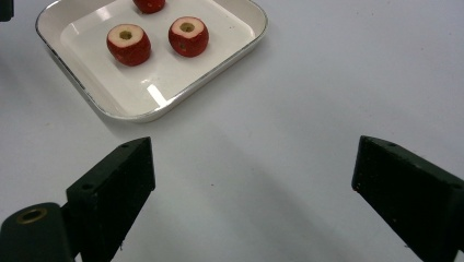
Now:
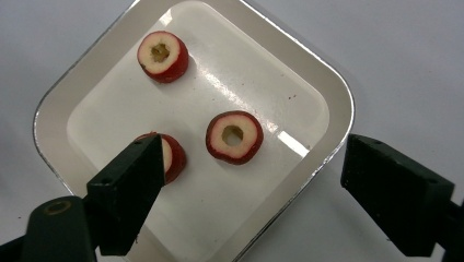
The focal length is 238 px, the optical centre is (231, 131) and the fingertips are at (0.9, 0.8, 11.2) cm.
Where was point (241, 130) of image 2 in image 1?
[193, 25]
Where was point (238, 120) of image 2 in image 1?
[191, 20]
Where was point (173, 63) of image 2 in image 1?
out of view
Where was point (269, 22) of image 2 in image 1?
out of view
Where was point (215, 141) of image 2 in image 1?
[174, 28]
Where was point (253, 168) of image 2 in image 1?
[199, 61]
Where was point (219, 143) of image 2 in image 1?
[177, 29]
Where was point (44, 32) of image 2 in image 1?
out of view
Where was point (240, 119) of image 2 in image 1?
[193, 20]
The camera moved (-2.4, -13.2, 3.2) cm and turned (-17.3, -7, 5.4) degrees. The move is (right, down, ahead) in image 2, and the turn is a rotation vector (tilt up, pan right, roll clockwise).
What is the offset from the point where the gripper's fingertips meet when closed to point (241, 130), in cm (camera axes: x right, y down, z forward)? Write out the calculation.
Match in image 1: (193, 25)
Lens distortion: small
Corrected for the turn = (193, 25) rotated by (17.3, 7, -5.4) degrees = (202, -71)
Disparity in y = -71 - 130 = -201 px
Pixels from centre = -71 - 131 = -202 px
Depth = (focal length * move down - pixels from centre * move ahead) / disparity = (238 * (-13.2) - (-202) * 3.2) / (-201) = (-3141.6 - (-646.4)) / (-201) = -2495.2 / (-201) = 12.4 cm
Right of the camera = (x - centre x) * depth / focal length = (241 - 231) * 12.4 / 238 = 0.5 cm
Down from the camera = (y - centre y) * depth / focal length = (130 - 131) * 12.4 / 238 = -0.1 cm
From the fingertips = (right, down, depth) - fingertips = (0.5, -0.1, 12.4) - (0.9, 0.8, 11.2) = (-0.4, -0.9, 1.2) cm
Between the fingers? maybe
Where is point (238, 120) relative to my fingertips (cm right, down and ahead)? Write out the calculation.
Match in image 1: (191, 20)
Lens distortion: small
Corrected for the turn = (191, 20) rotated by (17.3, 7, -5.4) degrees = (199, -78)
Disparity in y = -78 - 120 = -198 px
Pixels from centre = -78 - 131 = -209 px
Depth = (focal length * move down - pixels from centre * move ahead) / disparity = (238 * (-13.2) - (-209) * 3.2) / (-198) = (-3141.6 - (-668.8)) / (-198) = -2472.8 / (-198) = 12.5 cm
Right of the camera = (x - centre x) * depth / focal length = (238 - 231) * 12.5 / 238 = 0.4 cm
Down from the camera = (y - centre y) * depth / focal length = (120 - 131) * 12.5 / 238 = -0.6 cm
From the fingertips = (right, down, depth) - fingertips = (0.4, -0.6, 12.5) - (0.9, 0.8, 11.2) = (-0.5, -1.4, 1.3) cm
Between the fingers? no
